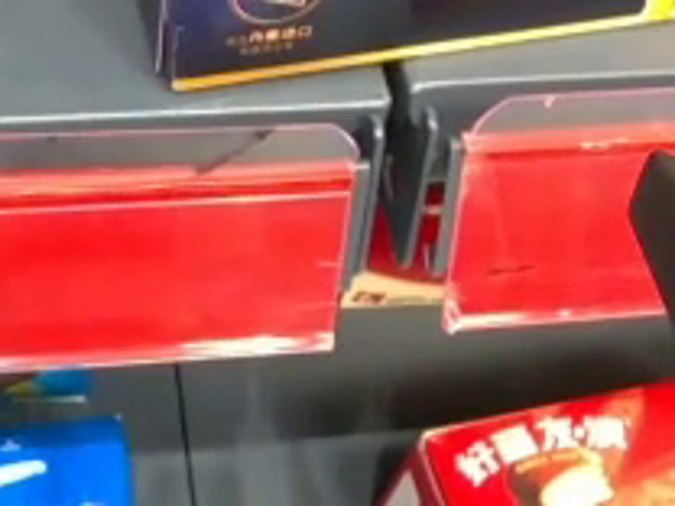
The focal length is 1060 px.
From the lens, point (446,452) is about 48.3cm away.
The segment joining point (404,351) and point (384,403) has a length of 3.4cm.
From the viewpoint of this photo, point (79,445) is 43.0cm away.
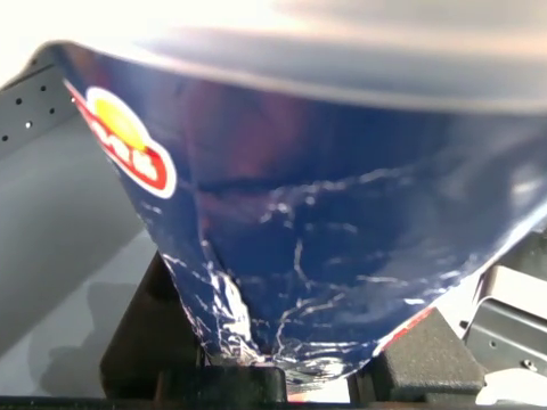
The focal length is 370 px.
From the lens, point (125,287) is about 25.1cm away.
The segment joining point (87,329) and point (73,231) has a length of 8.2cm.
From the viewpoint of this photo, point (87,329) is 22.7cm away.
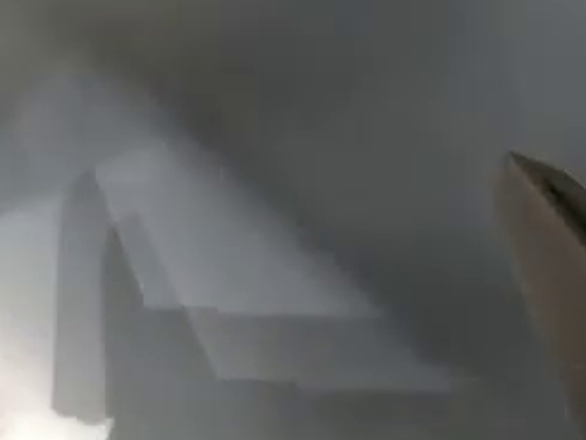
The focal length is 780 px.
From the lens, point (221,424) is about 19.7cm away.
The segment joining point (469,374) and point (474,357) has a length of 0.4cm.
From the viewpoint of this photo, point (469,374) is 20.8cm away.
